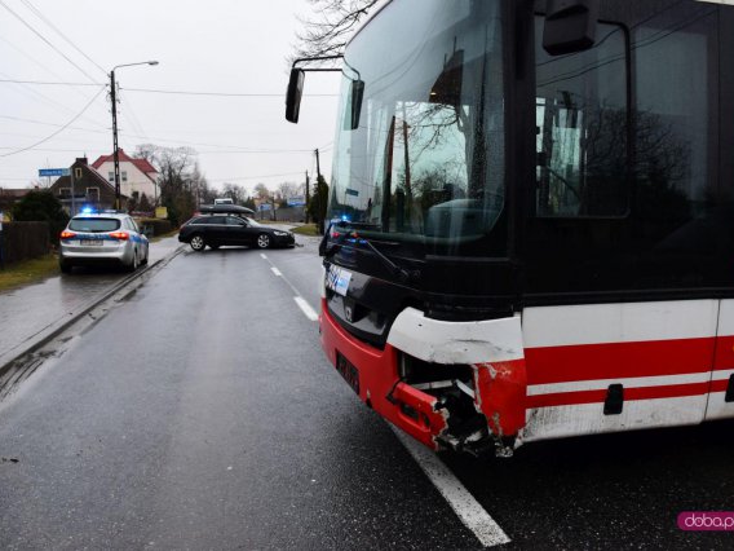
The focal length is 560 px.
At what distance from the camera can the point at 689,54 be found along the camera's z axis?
115 inches

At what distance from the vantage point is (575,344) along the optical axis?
2821mm

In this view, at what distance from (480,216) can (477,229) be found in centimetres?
6

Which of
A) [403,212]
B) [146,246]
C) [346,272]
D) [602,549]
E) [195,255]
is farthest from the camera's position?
[195,255]

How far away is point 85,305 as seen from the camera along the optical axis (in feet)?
32.3

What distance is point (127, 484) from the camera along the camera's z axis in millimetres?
3296

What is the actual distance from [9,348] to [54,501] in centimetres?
442

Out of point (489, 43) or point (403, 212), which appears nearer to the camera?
point (489, 43)

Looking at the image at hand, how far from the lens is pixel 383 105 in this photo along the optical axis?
11.6 feet

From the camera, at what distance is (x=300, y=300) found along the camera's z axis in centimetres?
1073

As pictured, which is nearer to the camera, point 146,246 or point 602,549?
point 602,549

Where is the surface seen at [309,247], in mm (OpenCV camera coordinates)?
(-2834, -1368, 27588)

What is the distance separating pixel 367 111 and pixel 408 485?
2378 mm

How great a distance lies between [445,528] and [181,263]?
18.3 m

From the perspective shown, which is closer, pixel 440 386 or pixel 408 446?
pixel 440 386

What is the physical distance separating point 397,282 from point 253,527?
56.8 inches

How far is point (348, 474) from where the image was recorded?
340 cm

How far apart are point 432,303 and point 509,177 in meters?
0.69

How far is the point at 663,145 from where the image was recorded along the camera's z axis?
2.93 metres

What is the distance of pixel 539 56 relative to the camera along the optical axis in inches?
105

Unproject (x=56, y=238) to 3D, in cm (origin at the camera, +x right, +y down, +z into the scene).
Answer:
(-1237, -147, 2204)

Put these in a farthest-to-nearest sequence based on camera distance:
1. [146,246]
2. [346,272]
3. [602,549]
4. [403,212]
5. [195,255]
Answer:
[195,255] → [146,246] → [346,272] → [403,212] → [602,549]

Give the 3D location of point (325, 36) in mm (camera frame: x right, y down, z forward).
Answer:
(-1407, -7964, 18749)
